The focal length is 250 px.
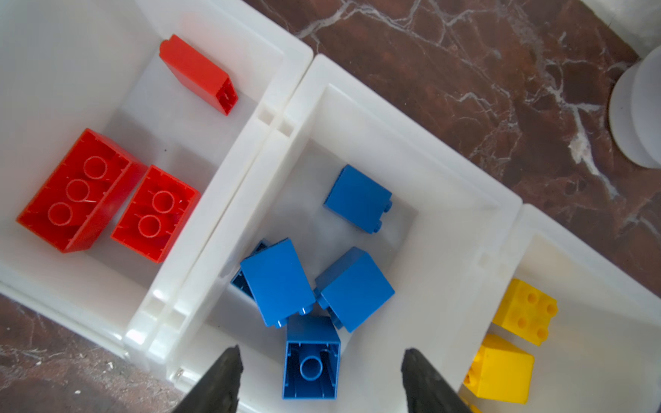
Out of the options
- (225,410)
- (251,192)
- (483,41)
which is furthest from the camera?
(483,41)

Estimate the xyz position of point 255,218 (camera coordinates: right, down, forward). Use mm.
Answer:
(-37, 6, 122)

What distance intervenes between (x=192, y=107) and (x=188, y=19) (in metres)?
0.060

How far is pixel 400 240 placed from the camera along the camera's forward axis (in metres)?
0.200

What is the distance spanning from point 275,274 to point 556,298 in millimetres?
210

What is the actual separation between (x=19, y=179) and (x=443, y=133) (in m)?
0.276

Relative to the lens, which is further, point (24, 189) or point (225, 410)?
point (24, 189)

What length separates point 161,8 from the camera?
0.134 meters

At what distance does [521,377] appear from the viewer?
0.178 metres

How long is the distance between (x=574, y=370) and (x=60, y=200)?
33.7 cm

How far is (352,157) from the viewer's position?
0.177 m

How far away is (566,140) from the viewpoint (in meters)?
0.232

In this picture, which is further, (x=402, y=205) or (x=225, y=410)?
(x=402, y=205)

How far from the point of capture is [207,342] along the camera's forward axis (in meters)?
0.156

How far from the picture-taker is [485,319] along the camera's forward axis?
0.125 meters

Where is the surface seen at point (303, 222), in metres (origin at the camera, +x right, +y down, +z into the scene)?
(-0.021, 0.012, 0.188)

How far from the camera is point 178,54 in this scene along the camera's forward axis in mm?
149

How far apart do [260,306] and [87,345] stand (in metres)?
0.132

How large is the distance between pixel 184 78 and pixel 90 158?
0.072m

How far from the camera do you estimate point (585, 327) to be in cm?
17.7

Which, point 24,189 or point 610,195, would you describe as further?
point 610,195

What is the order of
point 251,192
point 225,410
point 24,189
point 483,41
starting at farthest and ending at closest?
point 483,41 → point 24,189 → point 251,192 → point 225,410

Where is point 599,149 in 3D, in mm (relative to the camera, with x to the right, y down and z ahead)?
(236, -46, 237)
